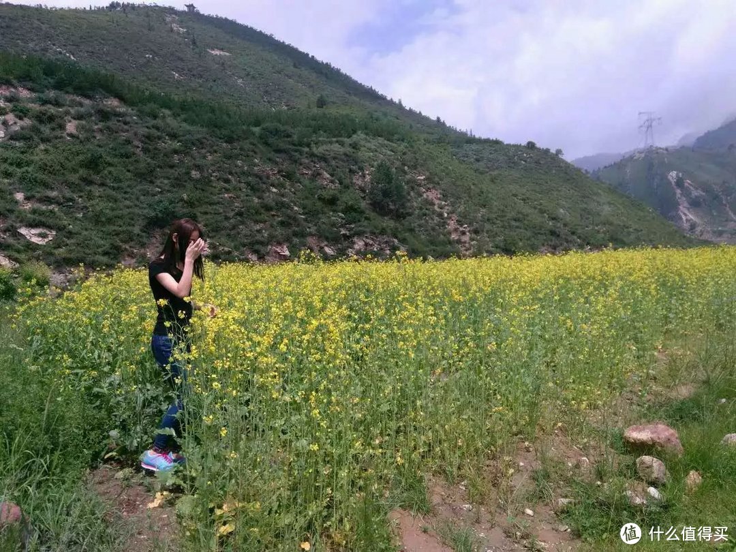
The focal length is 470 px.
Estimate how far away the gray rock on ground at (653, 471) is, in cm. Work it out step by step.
Endpoints: (636, 470), (666, 470)
Physical size ~ 24.7 cm
Size in the image = 666 - 636 = 30 px
Distance = focal length * physical size / size in the image = 470 * 24.7 / 30 = 387.0 cm
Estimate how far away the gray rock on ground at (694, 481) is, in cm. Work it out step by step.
Endpoints: (693, 470), (693, 490)
Physical size ~ 15.9 cm
Size in the image = 490 - 470 = 20 px
Distance = focal length * physical size / size in the image = 470 * 15.9 / 20 = 373.6 cm
